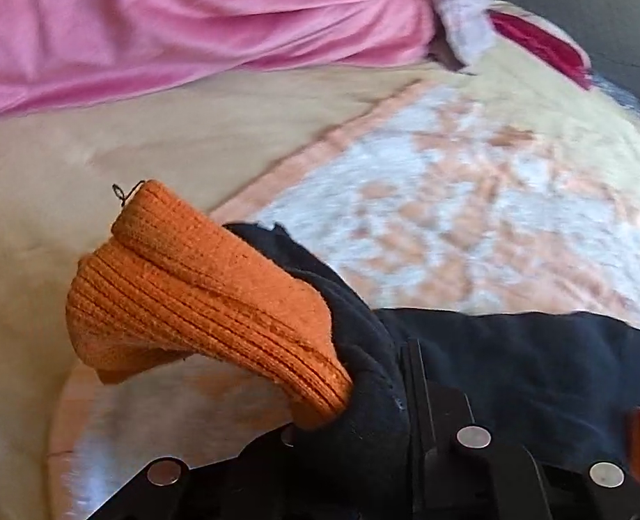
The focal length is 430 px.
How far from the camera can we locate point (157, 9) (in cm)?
26.5

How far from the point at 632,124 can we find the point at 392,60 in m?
1.132

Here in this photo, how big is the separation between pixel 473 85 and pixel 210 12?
0.508 metres

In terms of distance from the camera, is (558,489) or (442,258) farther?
(442,258)

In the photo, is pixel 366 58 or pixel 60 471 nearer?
pixel 60 471

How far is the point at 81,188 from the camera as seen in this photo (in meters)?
0.245

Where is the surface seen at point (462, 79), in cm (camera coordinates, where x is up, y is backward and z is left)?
(30.7, -65.4, -23.5)

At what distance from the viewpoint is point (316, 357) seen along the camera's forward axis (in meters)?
0.071

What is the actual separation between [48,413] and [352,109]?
38.2cm

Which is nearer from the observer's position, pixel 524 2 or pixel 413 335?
pixel 413 335

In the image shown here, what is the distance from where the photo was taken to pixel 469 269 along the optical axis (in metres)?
0.292

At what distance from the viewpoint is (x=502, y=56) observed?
3.147 feet

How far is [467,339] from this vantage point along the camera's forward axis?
23.7cm

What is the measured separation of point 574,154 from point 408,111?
36.0 cm

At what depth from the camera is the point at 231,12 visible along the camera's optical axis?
0.310 meters

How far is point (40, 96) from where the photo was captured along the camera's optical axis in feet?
0.898

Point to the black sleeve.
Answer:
(370, 364)

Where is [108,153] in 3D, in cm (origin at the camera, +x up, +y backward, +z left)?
(7.5, -27.7, 15.5)
